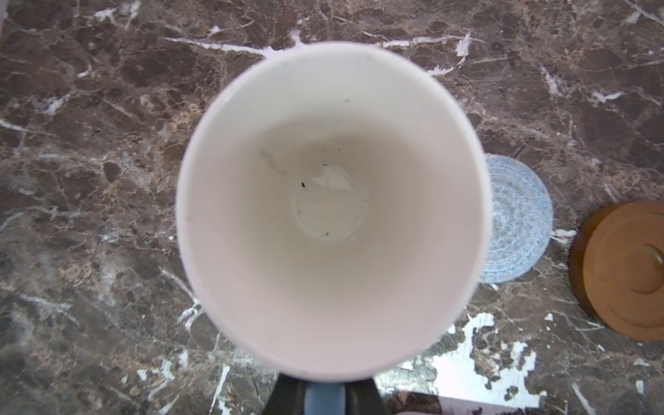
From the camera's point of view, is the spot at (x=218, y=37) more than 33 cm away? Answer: no
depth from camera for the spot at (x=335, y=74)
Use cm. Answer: roughly 6.3 cm
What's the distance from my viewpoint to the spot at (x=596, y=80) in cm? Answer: roughly 20.8 cm
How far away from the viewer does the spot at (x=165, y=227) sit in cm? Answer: roughly 21.1 cm
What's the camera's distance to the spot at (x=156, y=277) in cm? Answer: roughly 21.0 cm
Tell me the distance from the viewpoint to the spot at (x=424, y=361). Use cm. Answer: roughly 20.5 cm
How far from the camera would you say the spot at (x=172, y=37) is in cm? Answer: roughly 21.5 cm
